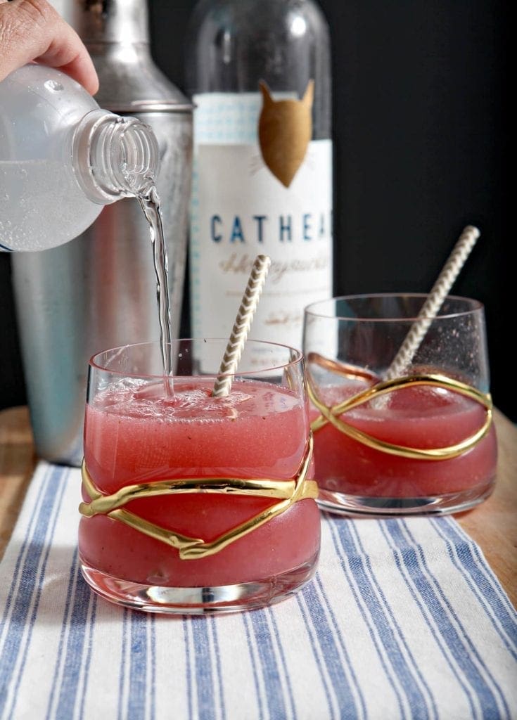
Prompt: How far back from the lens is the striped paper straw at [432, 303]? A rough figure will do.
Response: I'd say 74 cm.

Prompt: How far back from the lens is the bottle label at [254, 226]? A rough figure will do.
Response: I'd say 86 cm.

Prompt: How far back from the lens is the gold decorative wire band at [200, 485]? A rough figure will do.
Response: I'd say 62 cm.

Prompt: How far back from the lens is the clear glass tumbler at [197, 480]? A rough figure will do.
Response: I'd say 62 cm.

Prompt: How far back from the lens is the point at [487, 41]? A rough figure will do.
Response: I'd say 98 cm.

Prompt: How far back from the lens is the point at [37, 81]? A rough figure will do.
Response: I'd say 67 cm.

